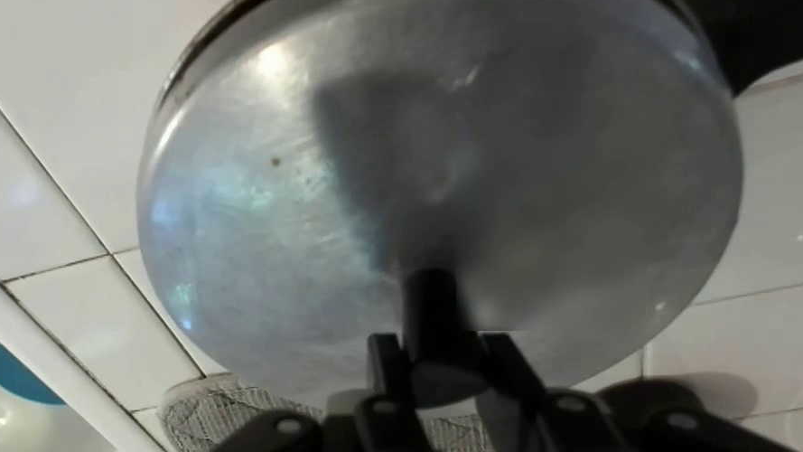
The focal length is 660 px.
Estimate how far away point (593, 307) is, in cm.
18.2
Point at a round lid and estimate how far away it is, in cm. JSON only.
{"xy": [459, 119], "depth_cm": 14.0}
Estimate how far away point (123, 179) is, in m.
0.257
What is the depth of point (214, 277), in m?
0.178
